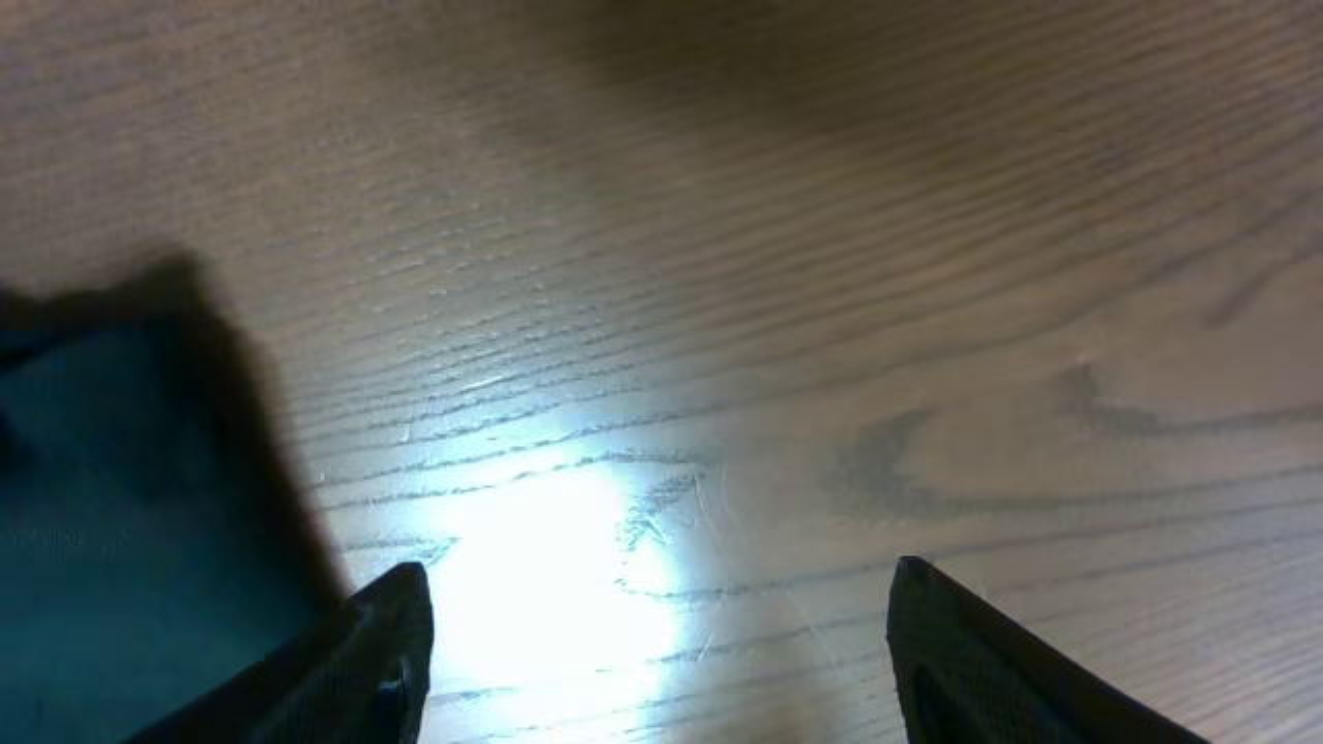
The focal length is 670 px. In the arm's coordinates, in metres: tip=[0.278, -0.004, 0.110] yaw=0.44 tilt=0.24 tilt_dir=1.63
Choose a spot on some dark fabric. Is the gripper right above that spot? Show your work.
Dark fabric: pixel (158, 585)
Going straight down, the gripper lands at: (622, 400)
Error right in the picture: about -0.147 m
Error up in the picture: about -0.057 m
Picture right, in the arm's axes = (cos(yaw), sin(yaw)) = (cos(0.44), sin(0.44)) = (0.905, 0.426)
Picture up, in the arm's axes = (-sin(yaw), cos(yaw)) = (-0.426, 0.905)
Move = error right * picture right + error up * picture up = -0.147 * (0.905, 0.426) + (-0.057) * (-0.426, 0.905) = (-0.109, -0.114) m
Target = tip + move = (0.278, -0.004) + (-0.109, -0.114) = (0.169, -0.118) m
Distance to move = sqrt((-0.109)^2 + (-0.114)^2) = 0.158 m
Lined up (within 0.02 m)? 0.158 >= 0.02, so no
